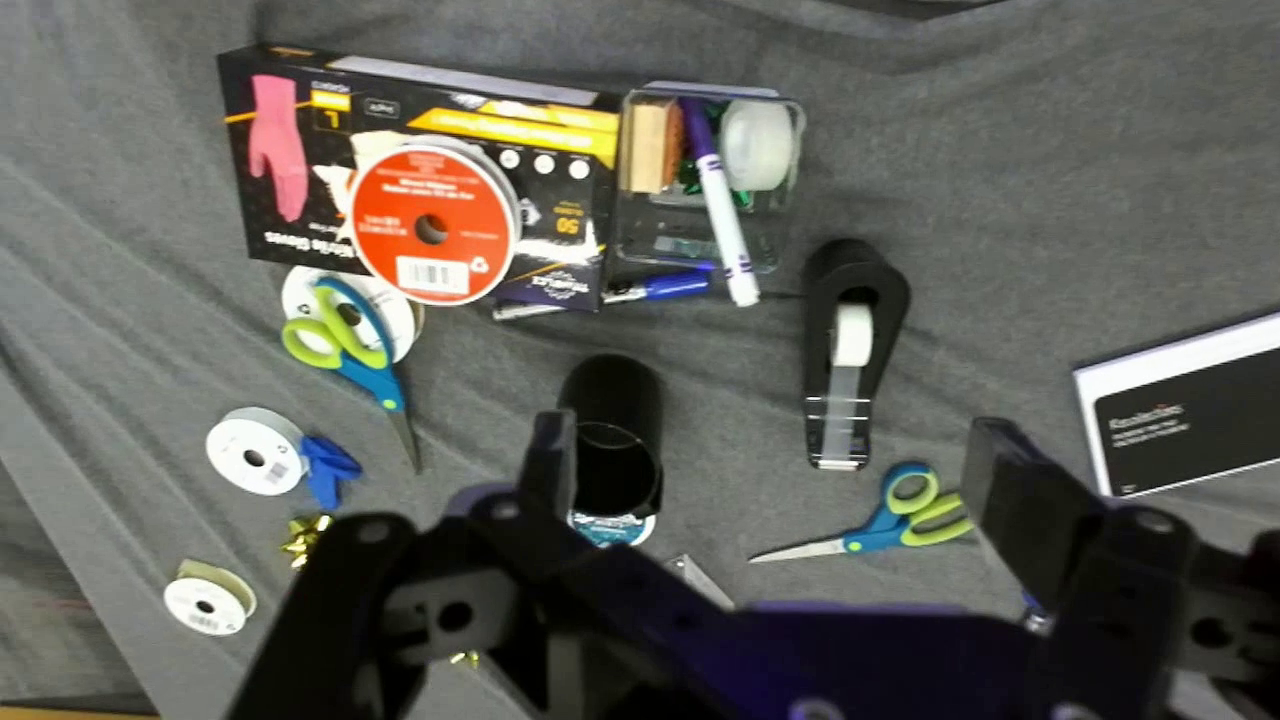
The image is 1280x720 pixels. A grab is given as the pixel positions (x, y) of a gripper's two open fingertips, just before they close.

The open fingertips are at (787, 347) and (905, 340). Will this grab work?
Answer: Yes

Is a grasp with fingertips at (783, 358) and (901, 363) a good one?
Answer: Yes

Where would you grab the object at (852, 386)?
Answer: [[785, 349], [899, 352]]

